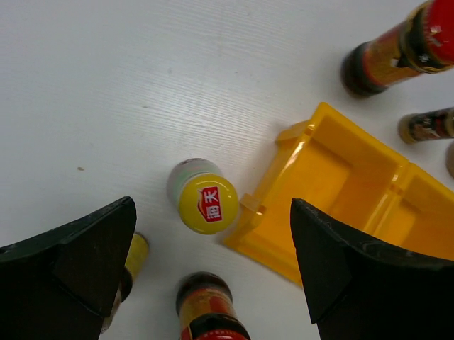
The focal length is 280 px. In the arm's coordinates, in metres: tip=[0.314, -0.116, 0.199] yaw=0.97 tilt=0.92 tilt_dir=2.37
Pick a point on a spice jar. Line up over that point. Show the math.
Spice jar: pixel (416, 47)
Spot straight below the gripper: (211, 203)
Offset right in the picture ≈ 0.197 m
Offset up in the picture ≈ 0.132 m
Picture right, in the arm's axes = (cos(yaw), sin(yaw)) = (cos(0.97), sin(0.97)) = (0.565, 0.825)
Picture up, in the arm's axes = (-sin(yaw), cos(yaw)) = (-0.825, 0.565)
Move = offset right × picture right + offset up × picture up = 0.197 × (0.565, 0.825) + 0.132 × (-0.825, 0.565) = (0.002, 0.237) m
New position = tip + move = (0.314, -0.116) + (0.002, 0.237) = (0.316, 0.121) m
Length of the move = √(0.002² + 0.237²) = 0.237 m
Lined up before moving (within 0.02 m)? 0.237 ≥ 0.02, so no
